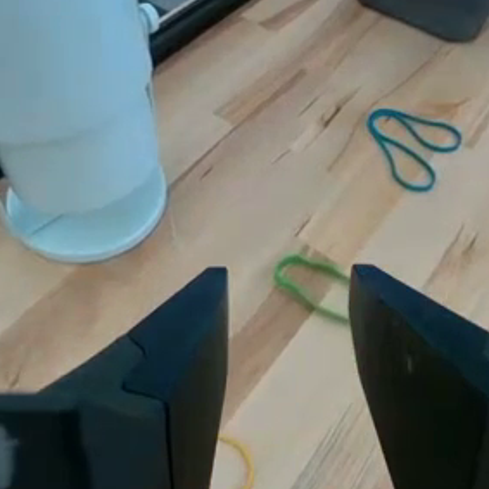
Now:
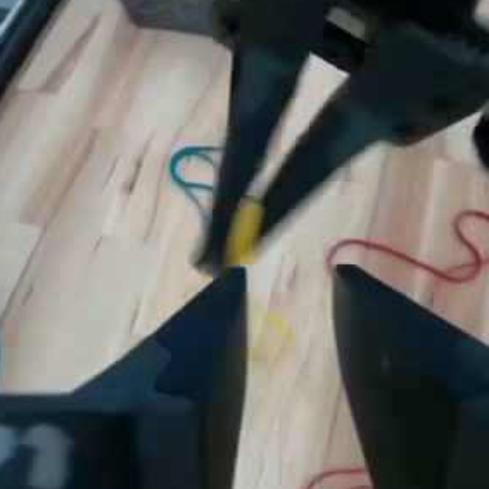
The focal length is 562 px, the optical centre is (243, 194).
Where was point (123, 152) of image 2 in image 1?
[325, 95]
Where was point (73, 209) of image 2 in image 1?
[267, 122]
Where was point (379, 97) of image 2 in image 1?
moved
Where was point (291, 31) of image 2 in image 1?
moved
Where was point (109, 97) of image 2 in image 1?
[323, 49]
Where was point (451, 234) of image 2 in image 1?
out of view
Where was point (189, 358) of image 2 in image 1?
on the gripper
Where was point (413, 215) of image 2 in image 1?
out of view
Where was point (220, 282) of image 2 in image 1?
on the gripper
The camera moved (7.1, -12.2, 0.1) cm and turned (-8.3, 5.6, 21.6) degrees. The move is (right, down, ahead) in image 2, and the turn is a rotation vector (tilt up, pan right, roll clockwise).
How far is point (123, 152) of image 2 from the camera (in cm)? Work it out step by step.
In image 1: (325, 95)
Lens distortion: small
With the camera's turn undone = (325, 95) rotated by (8.3, -5.6, -21.6) degrees = (214, -3)
Parallax in y = -3 − 152 = -155 px
Pixels from centre = -3 − 194 = -197 px
Depth = (focal length × move down − pixels from centre × move ahead) / parallax = (562 × (-12.2) − (-197) × 0.1) / (-155) = (-6856.4 − (-19.7)) / (-155) = -6836.7 / (-155) = 44.1 cm
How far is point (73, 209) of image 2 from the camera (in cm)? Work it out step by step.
In image 1: (267, 122)
Lens distortion: small
With the camera's turn undone = (267, 122) rotated by (8.3, -5.6, -21.6) degrees = (168, 45)
Parallax in y = 45 − 209 = -164 px
Pixels from centre = 45 − 194 = -149 px
Depth = (focal length × move down − pixels from centre × move ahead) / parallax = (562 × (-12.2) − (-149) × 0.1) / (-164) = (-6856.4 − (-14.9)) / (-164) = -6841.5 / (-164) = 41.7 cm
